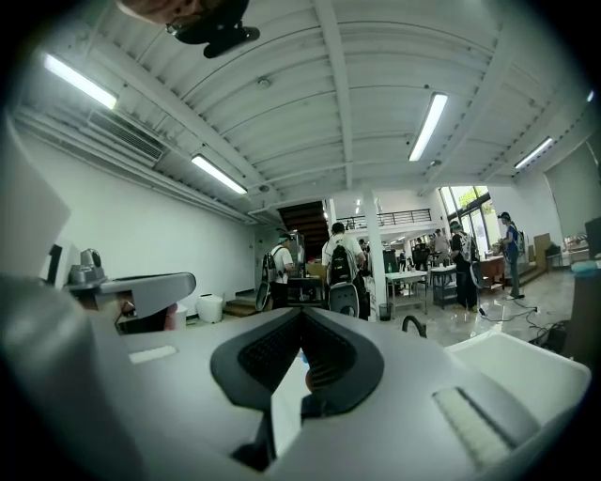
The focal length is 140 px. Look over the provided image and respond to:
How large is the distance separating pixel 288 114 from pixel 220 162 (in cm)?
138.9

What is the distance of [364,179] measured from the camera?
9.242 feet

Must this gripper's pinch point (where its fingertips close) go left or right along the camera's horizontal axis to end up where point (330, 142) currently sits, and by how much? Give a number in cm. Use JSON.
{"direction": "right", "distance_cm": 40.1}

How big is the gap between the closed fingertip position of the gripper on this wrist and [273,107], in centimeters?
196.5

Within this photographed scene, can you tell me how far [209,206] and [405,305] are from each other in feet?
15.49

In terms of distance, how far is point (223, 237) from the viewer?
3.44 meters

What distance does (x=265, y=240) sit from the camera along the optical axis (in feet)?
15.22

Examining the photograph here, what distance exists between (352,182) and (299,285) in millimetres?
2404

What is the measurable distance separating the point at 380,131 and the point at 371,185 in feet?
4.25

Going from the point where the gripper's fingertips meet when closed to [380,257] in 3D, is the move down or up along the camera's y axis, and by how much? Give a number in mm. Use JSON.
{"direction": "down", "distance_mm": 336}

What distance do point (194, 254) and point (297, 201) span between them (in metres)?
2.57

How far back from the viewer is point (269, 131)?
1.60m

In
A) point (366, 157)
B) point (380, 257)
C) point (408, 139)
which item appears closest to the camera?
point (408, 139)

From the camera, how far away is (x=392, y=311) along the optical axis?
6.976ft

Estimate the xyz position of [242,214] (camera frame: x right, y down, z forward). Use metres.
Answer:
(-1.626, -0.616, 3.591)

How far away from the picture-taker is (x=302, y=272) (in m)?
2.83

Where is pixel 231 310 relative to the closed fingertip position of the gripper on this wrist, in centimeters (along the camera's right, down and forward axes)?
(-160.5, 157.6, 266.1)

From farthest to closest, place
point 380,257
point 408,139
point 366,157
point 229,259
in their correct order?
point 229,259, point 380,257, point 366,157, point 408,139

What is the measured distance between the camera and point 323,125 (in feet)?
5.13

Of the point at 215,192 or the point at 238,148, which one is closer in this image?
the point at 238,148

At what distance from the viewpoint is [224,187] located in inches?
107.71

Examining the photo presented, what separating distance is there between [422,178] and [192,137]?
14.125 ft

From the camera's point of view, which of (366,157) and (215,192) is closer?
(366,157)

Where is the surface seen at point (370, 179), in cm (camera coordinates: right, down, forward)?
(144.8, -125.3, 278.4)

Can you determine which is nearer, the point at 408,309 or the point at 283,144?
the point at 283,144

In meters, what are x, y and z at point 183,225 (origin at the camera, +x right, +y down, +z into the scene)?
(-2.467, -0.242, 2.400)

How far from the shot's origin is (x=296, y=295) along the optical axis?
290.2 cm
